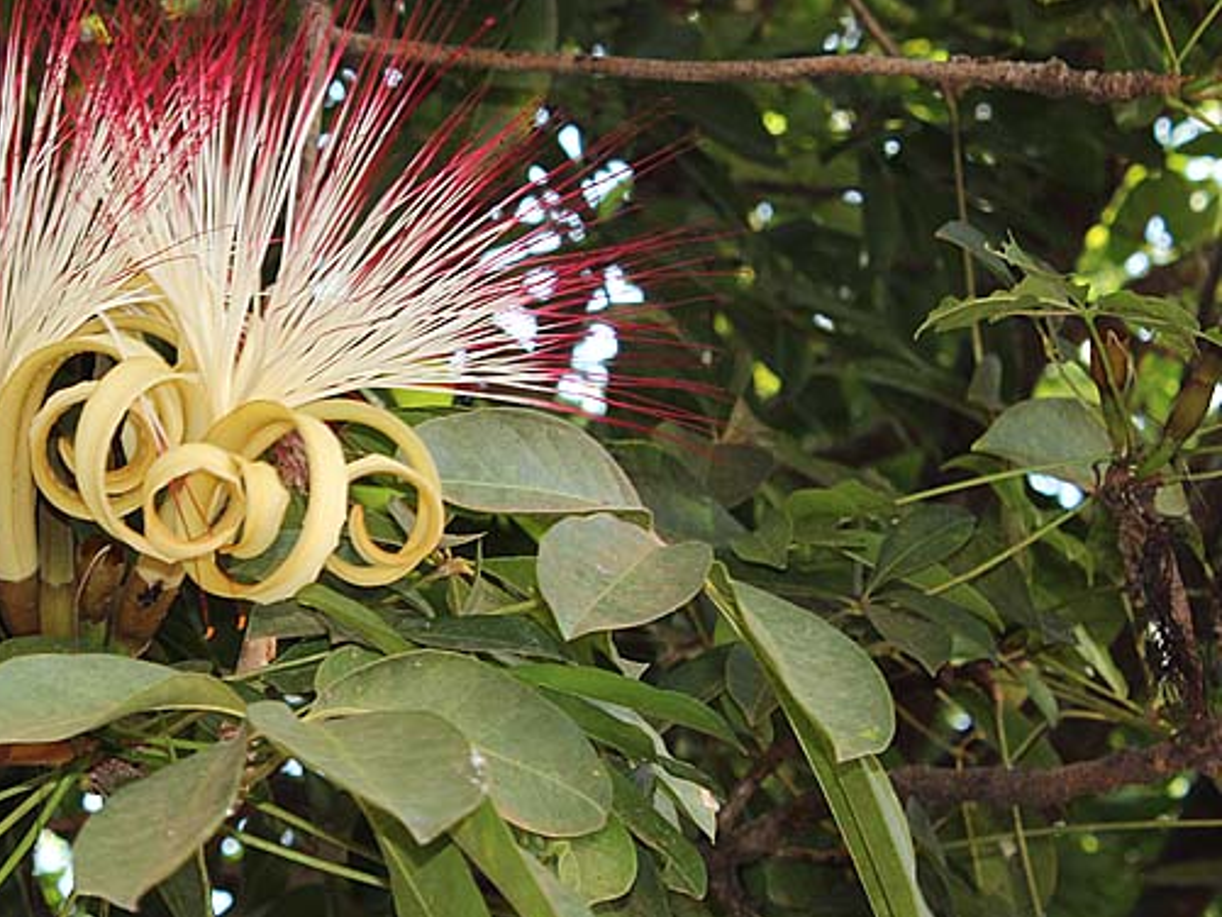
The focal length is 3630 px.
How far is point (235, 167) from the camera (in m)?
1.07
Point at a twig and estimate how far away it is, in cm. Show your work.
Location: (801, 67)
Endpoints: (347, 37), (1181, 81)
Apparent span = sqrt((1181 - 347)**2 + (81 - 37)**2) = 835 px
Physical span ~ 28.7 cm
Depth = focal length * physical span / apparent span = 3630 * 28.7 / 835 = 124.8 cm
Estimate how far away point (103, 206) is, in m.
1.05
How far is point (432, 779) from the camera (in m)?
0.87
